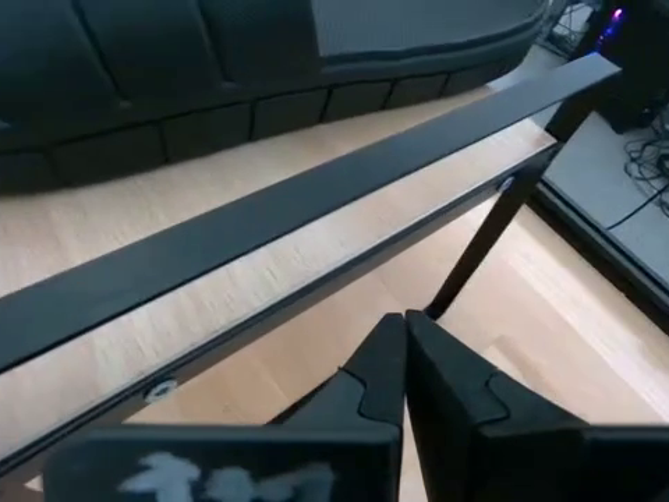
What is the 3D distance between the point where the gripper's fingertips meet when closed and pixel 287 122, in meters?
0.076

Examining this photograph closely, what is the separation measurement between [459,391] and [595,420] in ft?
0.904

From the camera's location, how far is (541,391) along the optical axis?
0.942 ft

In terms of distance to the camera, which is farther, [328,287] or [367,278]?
[367,278]

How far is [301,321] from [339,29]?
184 mm

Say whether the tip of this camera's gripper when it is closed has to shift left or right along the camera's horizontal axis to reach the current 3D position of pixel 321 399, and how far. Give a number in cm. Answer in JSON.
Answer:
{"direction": "left", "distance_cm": 1.8}

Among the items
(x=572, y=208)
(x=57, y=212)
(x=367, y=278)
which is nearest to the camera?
(x=57, y=212)

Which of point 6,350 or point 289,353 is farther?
point 289,353

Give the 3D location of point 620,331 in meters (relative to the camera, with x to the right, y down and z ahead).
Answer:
(0.214, 0.060, 0.329)

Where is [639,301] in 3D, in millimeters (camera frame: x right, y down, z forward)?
(240, 40, 346)

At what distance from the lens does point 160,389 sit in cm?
10.4

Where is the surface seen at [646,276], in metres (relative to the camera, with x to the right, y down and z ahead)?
(0.247, 0.020, 0.348)

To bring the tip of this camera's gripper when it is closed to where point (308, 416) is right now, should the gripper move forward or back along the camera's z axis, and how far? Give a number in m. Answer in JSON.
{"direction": "back", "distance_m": 0.048}

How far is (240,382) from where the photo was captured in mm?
258

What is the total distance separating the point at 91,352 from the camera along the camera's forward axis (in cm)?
9.8

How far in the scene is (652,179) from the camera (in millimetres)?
1835

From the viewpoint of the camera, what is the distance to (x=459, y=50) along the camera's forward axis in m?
0.162

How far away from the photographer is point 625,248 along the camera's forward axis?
36.2 cm

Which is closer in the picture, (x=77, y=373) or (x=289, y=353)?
(x=77, y=373)

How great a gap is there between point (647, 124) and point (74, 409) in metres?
2.526

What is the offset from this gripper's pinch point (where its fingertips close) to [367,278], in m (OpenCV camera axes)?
(0.007, -0.001, 0.208)

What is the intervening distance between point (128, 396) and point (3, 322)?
0.118ft

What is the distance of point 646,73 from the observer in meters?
1.860

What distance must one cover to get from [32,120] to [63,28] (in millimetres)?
21

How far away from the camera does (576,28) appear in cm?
222.7

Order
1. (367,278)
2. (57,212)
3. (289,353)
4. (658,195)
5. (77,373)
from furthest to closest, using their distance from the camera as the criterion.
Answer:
(658,195) → (367,278) → (289,353) → (57,212) → (77,373)

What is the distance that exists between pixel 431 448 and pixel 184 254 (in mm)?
55
